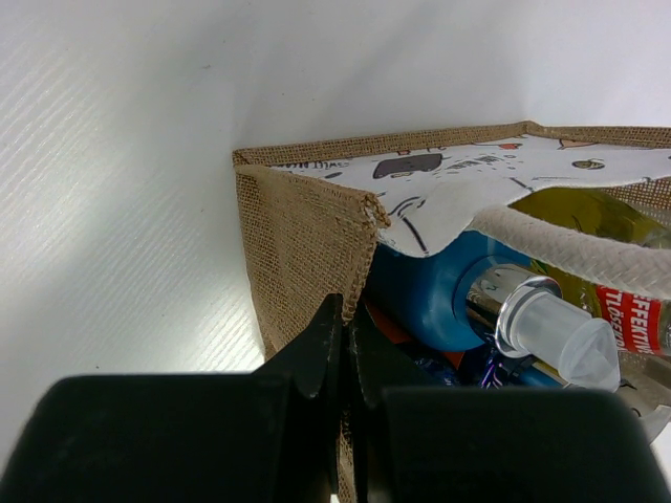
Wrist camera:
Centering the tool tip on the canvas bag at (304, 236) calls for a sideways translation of 1.4cm to the left.
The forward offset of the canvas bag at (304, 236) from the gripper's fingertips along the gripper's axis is 1.8cm.
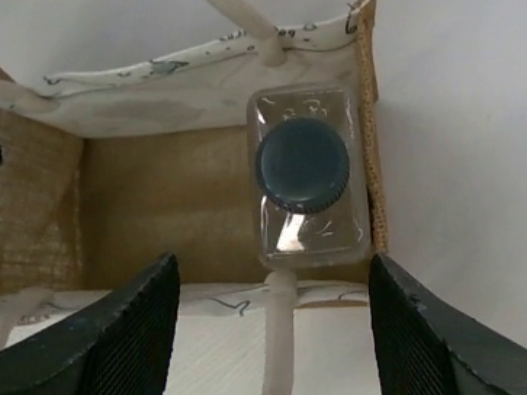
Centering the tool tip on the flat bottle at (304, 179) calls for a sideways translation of 1.0cm to the right.
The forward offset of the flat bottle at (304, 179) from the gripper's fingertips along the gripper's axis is 5.4cm.
